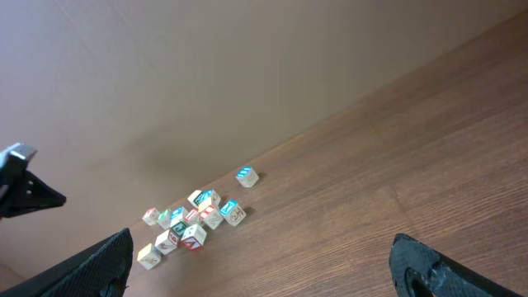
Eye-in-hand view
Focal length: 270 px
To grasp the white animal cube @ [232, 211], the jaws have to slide left.
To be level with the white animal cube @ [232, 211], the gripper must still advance 30 centimeters.
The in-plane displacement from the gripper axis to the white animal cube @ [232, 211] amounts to 5 centimeters to the left and 22 centimeters down.
